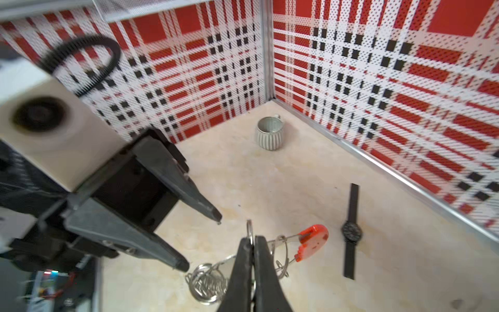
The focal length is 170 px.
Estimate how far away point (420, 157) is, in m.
0.456
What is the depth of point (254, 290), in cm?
6.7
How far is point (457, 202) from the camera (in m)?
0.423
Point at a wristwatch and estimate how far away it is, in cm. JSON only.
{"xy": [350, 229], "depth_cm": 39.3}
